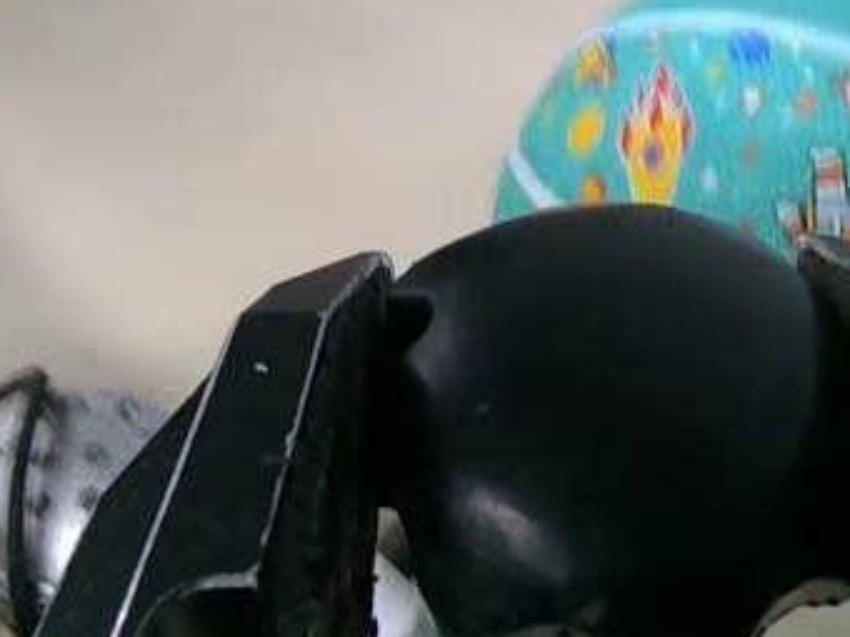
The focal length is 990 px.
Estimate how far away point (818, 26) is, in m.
0.24
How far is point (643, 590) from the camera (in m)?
0.07
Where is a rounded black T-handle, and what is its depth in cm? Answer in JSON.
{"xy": [628, 395], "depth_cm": 7.7}
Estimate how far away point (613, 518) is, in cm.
7.1
